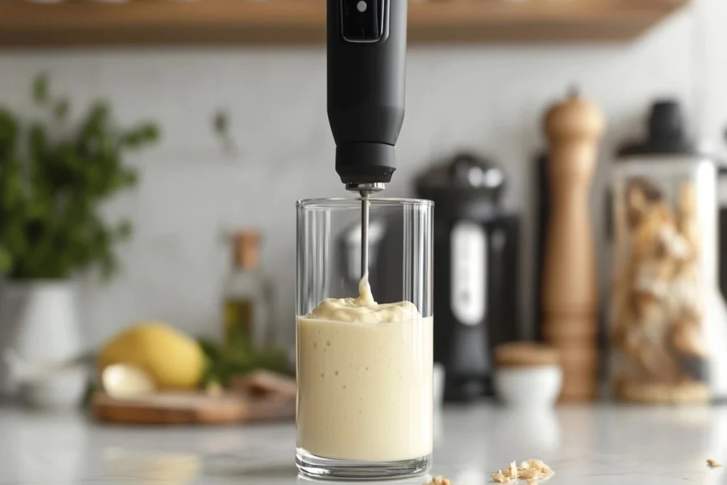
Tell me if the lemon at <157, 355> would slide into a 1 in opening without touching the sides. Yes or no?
No

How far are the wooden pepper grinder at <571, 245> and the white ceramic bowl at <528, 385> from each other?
5.6 in

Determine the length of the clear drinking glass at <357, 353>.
7.0 in

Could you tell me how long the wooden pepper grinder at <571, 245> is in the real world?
10.9 in

